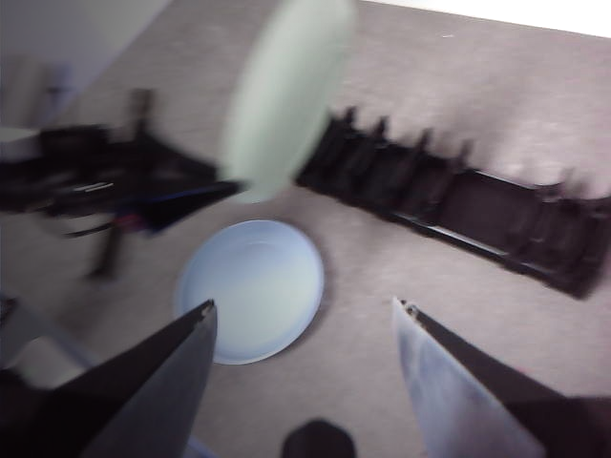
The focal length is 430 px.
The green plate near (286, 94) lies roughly 0.29 meters from the fingertips.
